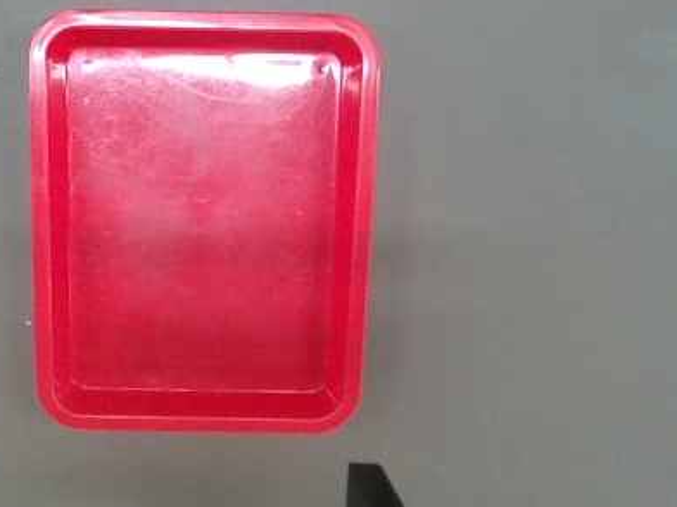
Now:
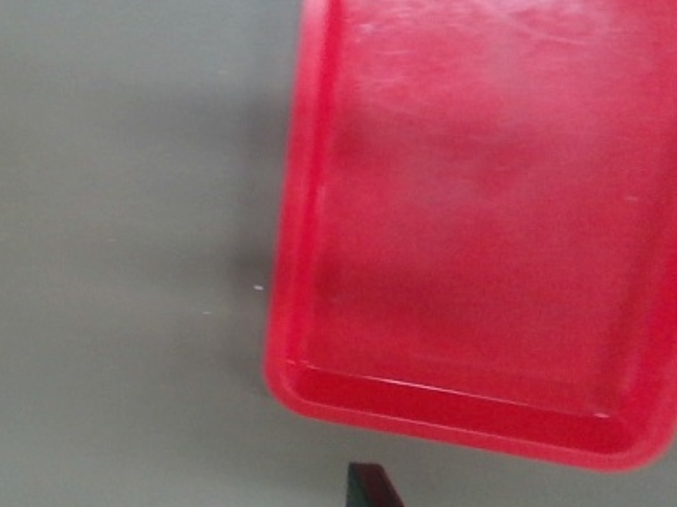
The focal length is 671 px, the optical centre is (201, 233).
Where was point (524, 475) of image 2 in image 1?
[268, 454]
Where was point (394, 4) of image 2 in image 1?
[104, 81]
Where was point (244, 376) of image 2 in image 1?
[26, 406]
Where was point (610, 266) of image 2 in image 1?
[295, 268]
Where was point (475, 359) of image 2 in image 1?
[212, 359]
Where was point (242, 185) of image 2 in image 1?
[3, 235]
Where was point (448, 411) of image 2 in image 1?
[195, 405]
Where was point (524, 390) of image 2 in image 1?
[254, 379]
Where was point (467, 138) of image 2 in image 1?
[174, 180]
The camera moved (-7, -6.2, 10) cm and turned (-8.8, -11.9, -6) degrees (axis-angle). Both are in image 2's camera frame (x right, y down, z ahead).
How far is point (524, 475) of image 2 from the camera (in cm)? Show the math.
In image 1: (268, 454)
Lens distortion: small
With the camera's turn undone = (268, 454) rotated by (8.8, 11.9, 6) degrees = (390, 364)
Disparity in x = 390 − 524 = -134 px
Pixels from centre = 390 − 201 = 189 px
Depth = (focal length × move right − pixels from centre × move ahead) ÷ disparity = (671 × (-7) − 189 × 10) ÷ (-134) = (-4697 − 1890) ÷ (-134) = -6587 ÷ (-134) = 49.2 cm
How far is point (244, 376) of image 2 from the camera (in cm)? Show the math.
In image 1: (26, 406)
Lens distortion: small
With the camera's turn undone = (26, 406) rotated by (8.8, 11.9, 6) degrees = (161, 285)
Disparity in y = 285 − 376 = -91 px
Pixels from centre = 285 − 233 = 52 px
Depth = (focal length × move down − pixels from centre × move ahead) ÷ disparity = (671 × (-6.2) − 52 × 10) ÷ (-91) = (-4160.2 − 520) ÷ (-91) = -4680.2 ÷ (-91) = 51.4 cm
